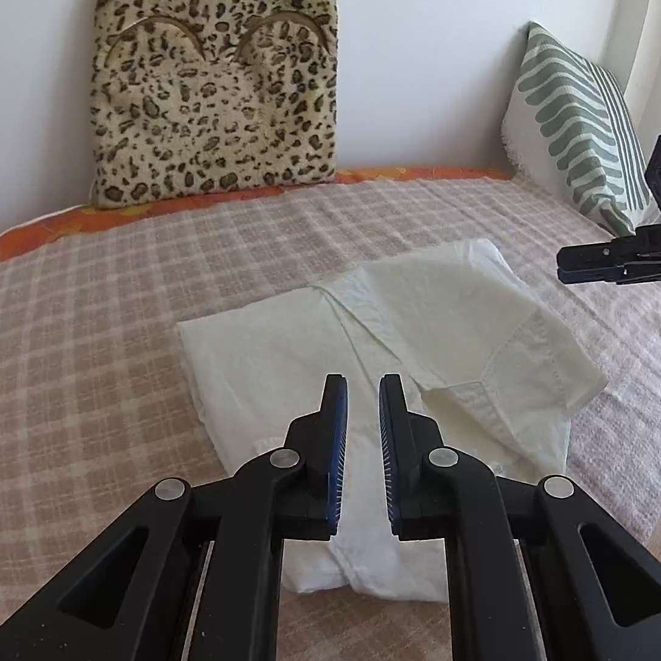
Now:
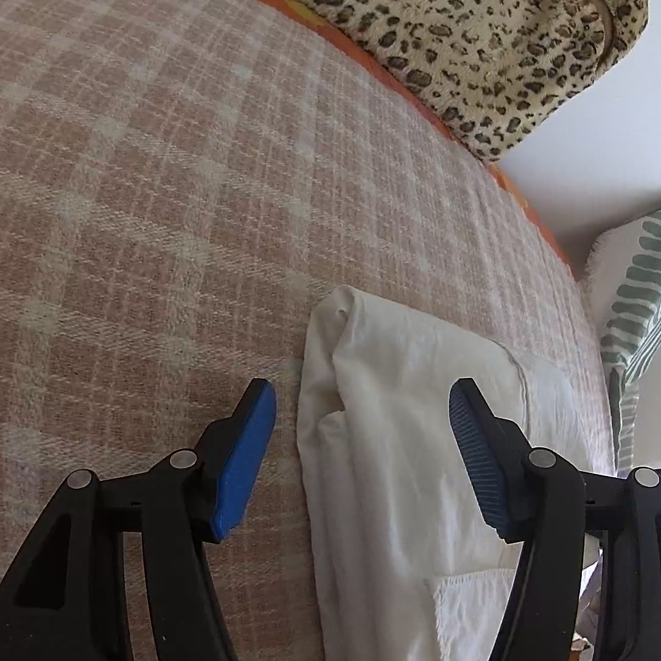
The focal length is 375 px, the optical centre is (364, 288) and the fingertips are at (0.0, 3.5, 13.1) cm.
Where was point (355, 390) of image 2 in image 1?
[200, 373]
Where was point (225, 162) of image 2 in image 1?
[121, 323]
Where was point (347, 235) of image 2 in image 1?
[200, 309]
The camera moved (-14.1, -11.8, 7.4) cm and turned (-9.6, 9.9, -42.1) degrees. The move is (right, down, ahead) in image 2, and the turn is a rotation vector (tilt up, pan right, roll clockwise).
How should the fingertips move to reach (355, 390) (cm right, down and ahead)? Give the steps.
Match in image 1: (200, 373)
Lens distortion: large, but it has little effect on this depth
Corrected for the turn = (200, 373) rotated by (9.6, -9.9, 42.1) degrees = (126, 150)
Shift in y = 150 - 390 = -240 px
Pixels from centre = 150 - 288 = -138 px
Depth = (focal length · move down - pixels from centre · move ahead) / shift = (375 · (-11.8) - (-138) · 7.4) / (-240) = (-4425 - (-1021.2)) / (-240) = -3403.8 / (-240) = 14.2 cm
Right of the camera = (x - centre x) · depth / focal length = (355 - 364) · 14.2 / 375 = -0.3 cm
Down from the camera = (y - centre y) · depth / focal length = (390 - 288) · 14.2 / 375 = 3.9 cm
Offset = (right, down, depth) - fingertips = (-0.3, 3.9, 14.2) - (0.0, 3.5, 13.1) = (-0.3, 0.4, 1.1) cm
Would closing now pinch that exact spot? maybe
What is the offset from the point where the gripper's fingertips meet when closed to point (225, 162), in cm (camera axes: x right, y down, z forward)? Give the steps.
Match in image 1: (121, 323)
Lens distortion: too large to triangulate
Depth ≈ 15.3 cm
Right of the camera ≈ -6.2 cm
Down from the camera ≈ -5.6 cm
Offset = (right, down, depth) - fingertips = (-6.2, -5.6, 15.3) - (0.0, 3.5, 13.1) = (-6.2, -9.1, 2.2) cm
Would closing now pinch that exact spot? no
